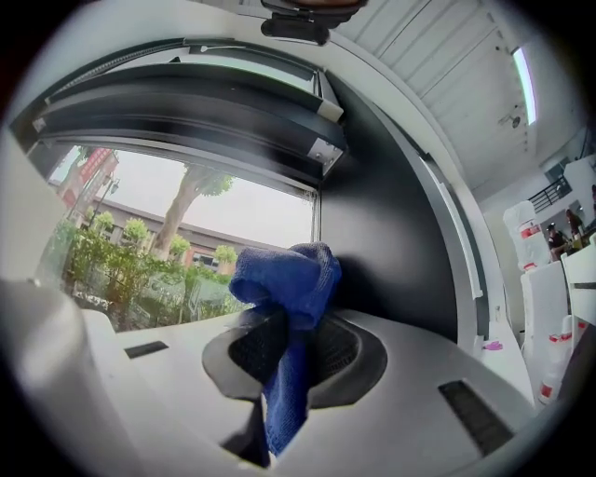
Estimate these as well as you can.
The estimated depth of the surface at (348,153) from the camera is 14 centimetres.
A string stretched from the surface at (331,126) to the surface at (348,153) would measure 5 centimetres.
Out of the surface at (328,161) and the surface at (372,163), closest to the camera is the surface at (372,163).
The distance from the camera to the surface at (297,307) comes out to 8 centimetres.
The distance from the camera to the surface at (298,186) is 20 centimetres.
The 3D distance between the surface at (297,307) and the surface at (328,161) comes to 18 centimetres.
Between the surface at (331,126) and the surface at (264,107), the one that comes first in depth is the surface at (264,107).
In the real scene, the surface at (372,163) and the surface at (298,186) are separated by 11 centimetres, point to point.
